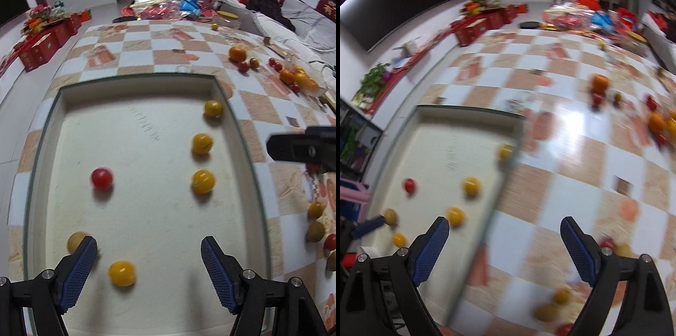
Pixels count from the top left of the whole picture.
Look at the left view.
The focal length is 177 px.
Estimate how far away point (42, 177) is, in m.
0.16
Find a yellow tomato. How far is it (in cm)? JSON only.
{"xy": [122, 273], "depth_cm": 12.7}
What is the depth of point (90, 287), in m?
0.14
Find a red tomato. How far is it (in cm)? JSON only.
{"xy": [101, 178], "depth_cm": 15.3}
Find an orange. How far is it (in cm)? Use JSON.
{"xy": [238, 54], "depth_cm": 22.8}
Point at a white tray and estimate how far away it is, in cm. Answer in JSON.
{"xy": [135, 80], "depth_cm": 19.1}
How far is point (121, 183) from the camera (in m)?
0.17
